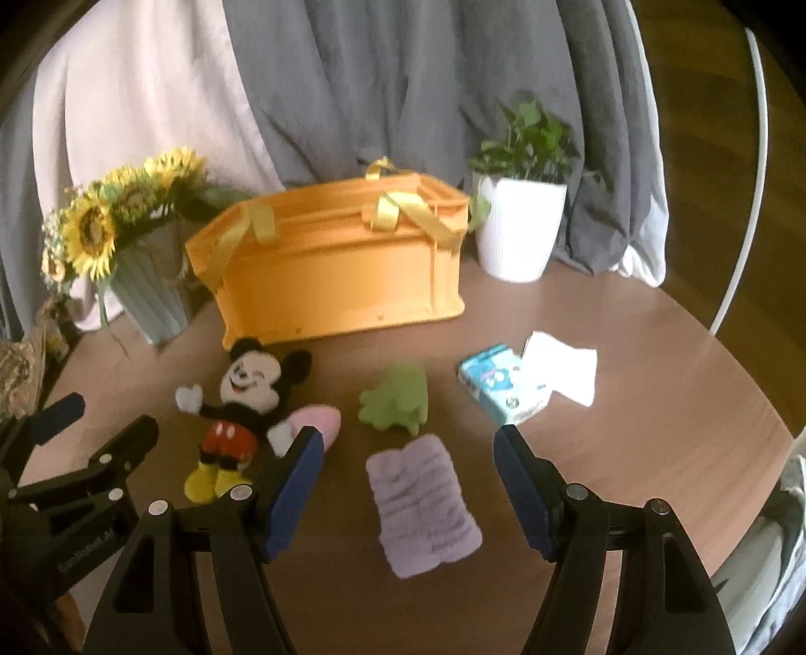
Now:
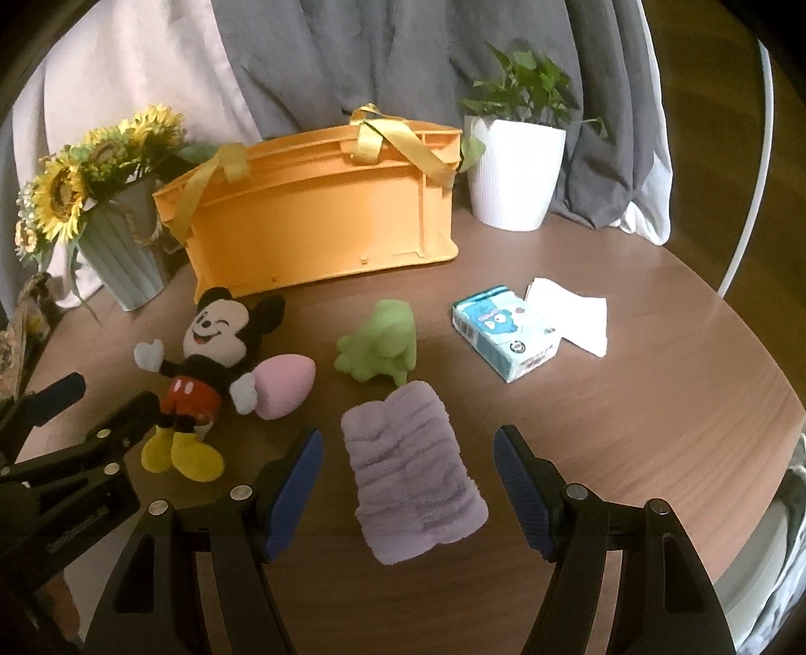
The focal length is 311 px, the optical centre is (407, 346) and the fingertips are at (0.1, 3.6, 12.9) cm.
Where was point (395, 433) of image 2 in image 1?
[411, 476]
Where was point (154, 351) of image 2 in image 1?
[194, 396]
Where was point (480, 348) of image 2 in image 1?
[481, 402]
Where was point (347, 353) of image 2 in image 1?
[368, 406]
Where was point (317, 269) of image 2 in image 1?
[338, 323]
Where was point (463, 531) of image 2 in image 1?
[462, 552]
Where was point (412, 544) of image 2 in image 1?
[422, 562]
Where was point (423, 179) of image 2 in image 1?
[434, 244]
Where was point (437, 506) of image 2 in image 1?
[442, 533]
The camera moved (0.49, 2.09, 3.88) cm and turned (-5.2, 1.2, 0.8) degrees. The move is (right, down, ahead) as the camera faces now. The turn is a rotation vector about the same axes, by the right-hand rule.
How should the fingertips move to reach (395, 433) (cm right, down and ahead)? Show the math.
Match in image 1: (411, 476)
Lens distortion: small
With the camera's turn undone = (411, 476) rotated by (5.2, -1.2, -0.8) degrees = (406, 444)
Shift in x = 406 - 395 = 11 px
Pixels from centre = 406 - 407 = -1 px
Depth = (focal length * move right - pixels from centre * move ahead) / shift = (311 * 0.49 - (-1) * 3.88) / 11 = (152.39 - (-3.88)) / 11 = 156.27 / 11 = 14.2 cm
Right of the camera = (x - centre x) * depth / focal length = (395 - 407) * 14.2 / 311 = -0.5 cm
Down from the camera = (y - centre y) * depth / focal length = (433 - 346) * 14.2 / 311 = 4.0 cm
From the fingertips = (right, down, depth) - fingertips = (-0.5, 4.0, 14.2) - (0.1, 3.6, 12.9) = (-0.6, 0.4, 1.3) cm
Between the fingers? maybe
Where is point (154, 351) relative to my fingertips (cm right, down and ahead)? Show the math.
Match in image 1: (194, 396)
Lens distortion: too large to triangulate
Depth ~ 17.1 cm
Right of the camera ~ -18.5 cm
Down from the camera ~ 0.4 cm
From the fingertips = (right, down, depth) - fingertips = (-18.5, 0.4, 17.1) - (0.1, 3.6, 12.9) = (-18.6, -3.2, 4.2) cm
Between the fingers? no
